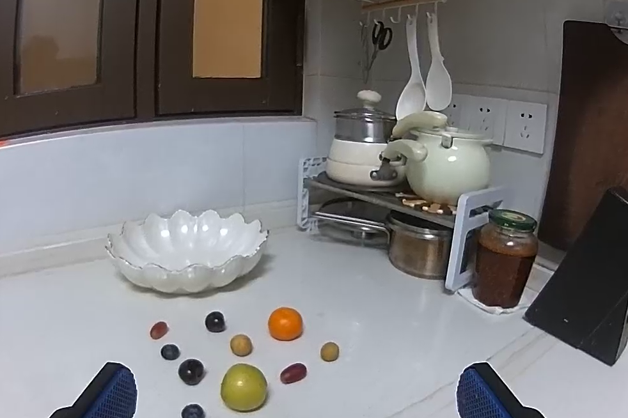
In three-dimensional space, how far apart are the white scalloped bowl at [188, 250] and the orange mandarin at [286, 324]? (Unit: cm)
33.6 centimeters
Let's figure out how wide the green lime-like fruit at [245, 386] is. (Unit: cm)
4.6 centimeters
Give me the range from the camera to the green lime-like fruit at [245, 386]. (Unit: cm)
36.0 centimeters
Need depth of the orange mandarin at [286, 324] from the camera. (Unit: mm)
488 millimeters
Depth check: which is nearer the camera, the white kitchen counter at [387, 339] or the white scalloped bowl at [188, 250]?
The white kitchen counter
